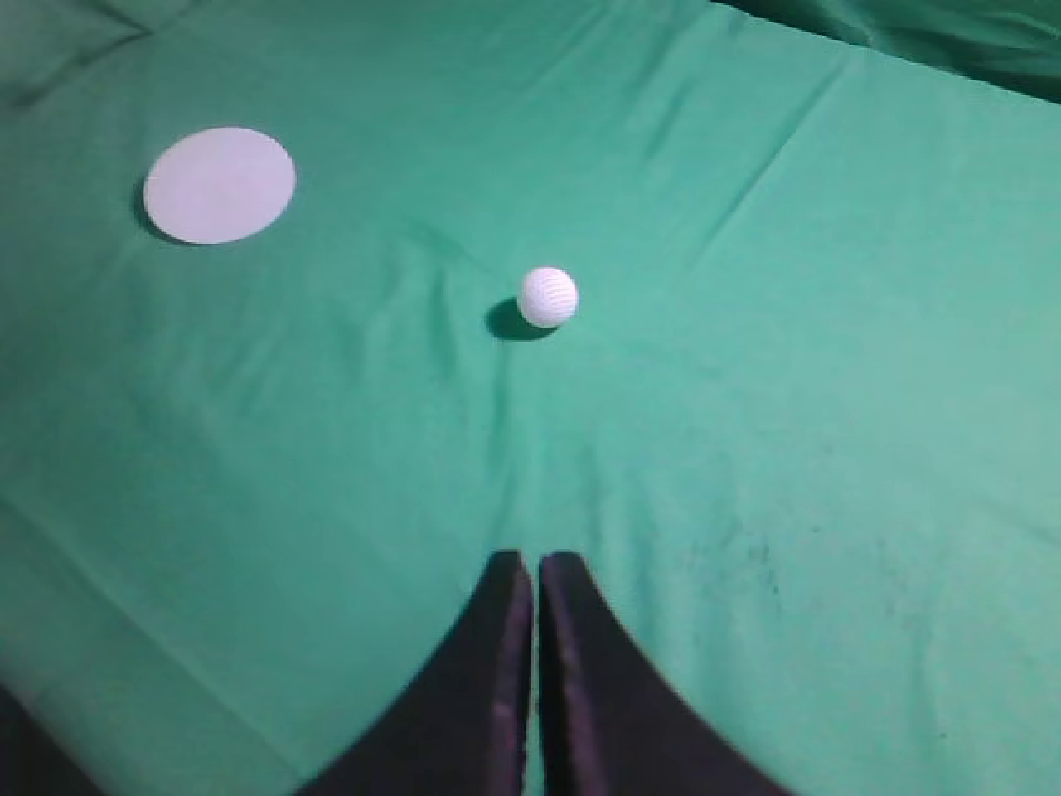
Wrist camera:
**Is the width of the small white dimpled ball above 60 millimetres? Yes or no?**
no

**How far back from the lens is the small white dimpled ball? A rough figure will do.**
525 millimetres

